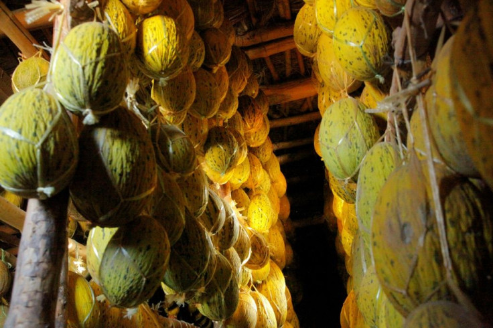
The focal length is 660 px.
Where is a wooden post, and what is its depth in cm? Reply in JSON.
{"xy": [265, 35], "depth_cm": 275.3}
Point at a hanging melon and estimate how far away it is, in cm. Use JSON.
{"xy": [114, 170], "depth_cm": 157.6}
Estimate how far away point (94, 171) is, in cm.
157.3
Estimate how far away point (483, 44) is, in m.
1.310
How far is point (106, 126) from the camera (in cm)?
160.4
